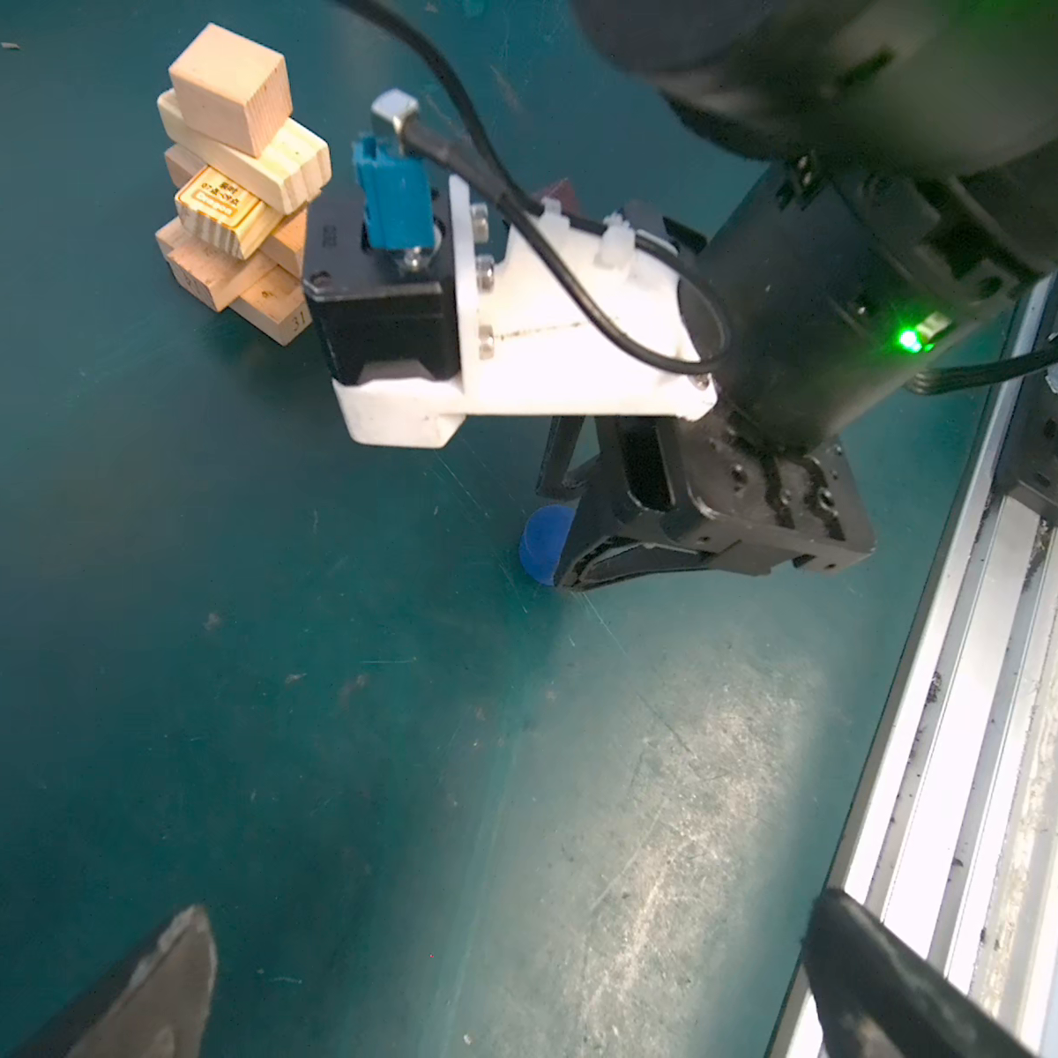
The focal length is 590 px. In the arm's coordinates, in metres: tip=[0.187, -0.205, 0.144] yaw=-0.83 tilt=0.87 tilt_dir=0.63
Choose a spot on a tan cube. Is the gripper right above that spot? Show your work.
Tan cube: at (227, 71)
Going straight down, the gripper lands at: (451, 886)
Gap right in the picture ≈ -0.092 m
Gap up in the picture ≈ 0.248 m
Picture right, in the arm's axes = (cos(yaw), sin(yaw)) = (cos(-0.83), sin(-0.83)) = (0.675, -0.738)
Picture up, in the arm's axes = (-sin(yaw), cos(yaw)) = (0.738, 0.675)
Move = gap right × picture right + gap up × picture up = -0.092 × (0.675, -0.738) + 0.248 × (0.738, 0.675) = (0.121, 0.235) m
New position = tip + move = (0.187, -0.205) + (0.121, 0.235) = (0.308, 0.030) m
Length of the move = √(0.121² + 0.235²) = 0.264 m
Lined up (within 0.02 m)? 0.264 ≥ 0.02, so no
